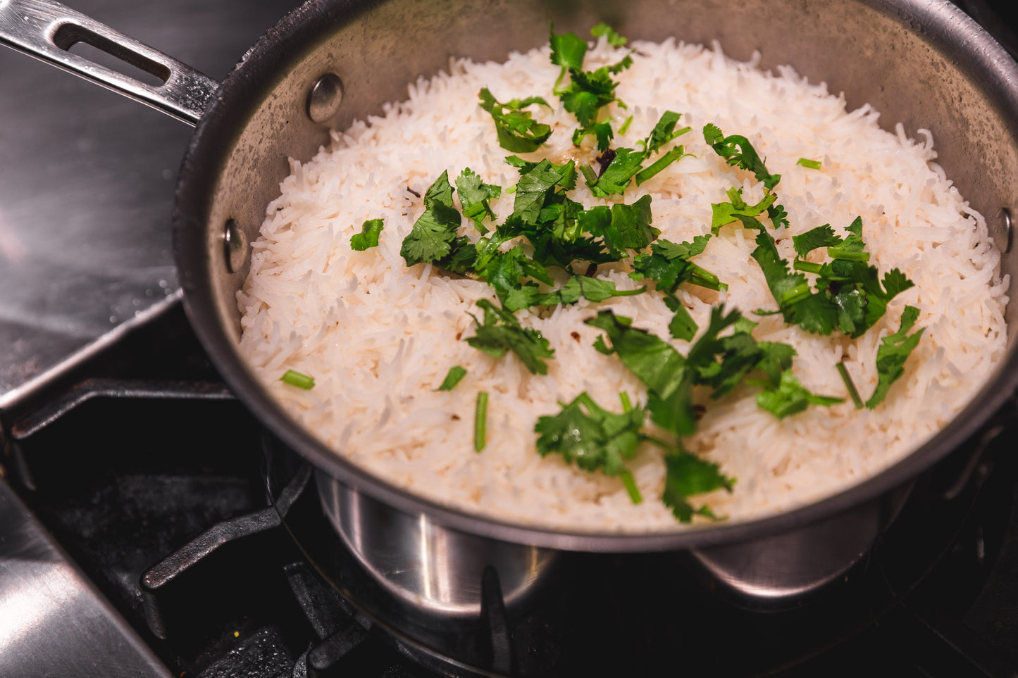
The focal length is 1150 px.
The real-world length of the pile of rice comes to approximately 10.0 inches.
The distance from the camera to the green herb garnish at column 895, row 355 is 14.0 inches.
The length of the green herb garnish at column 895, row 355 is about 1.3 inches.
